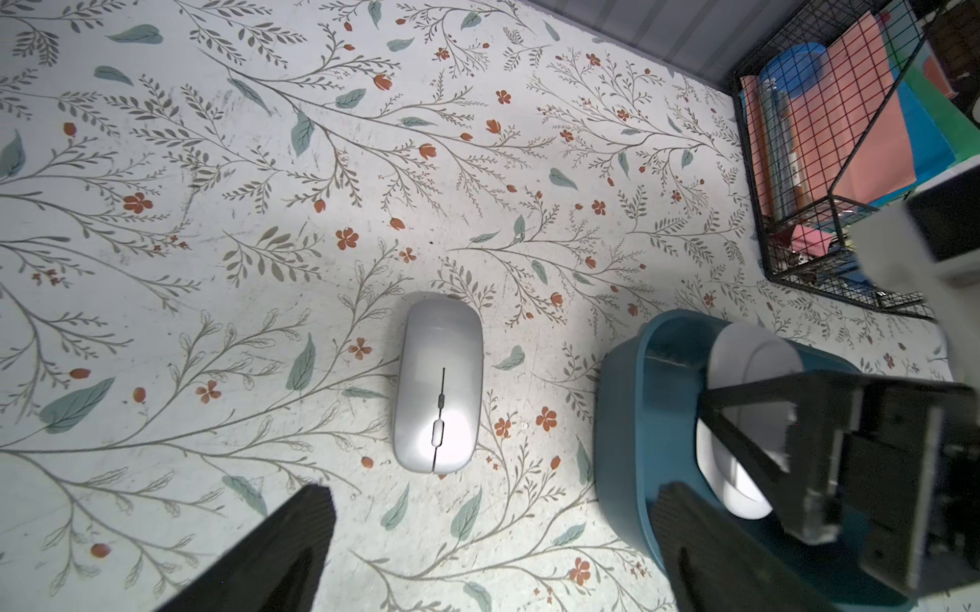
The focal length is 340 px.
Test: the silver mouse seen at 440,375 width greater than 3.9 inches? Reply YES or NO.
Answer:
NO.
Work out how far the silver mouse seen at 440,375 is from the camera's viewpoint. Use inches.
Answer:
Around 9 inches.
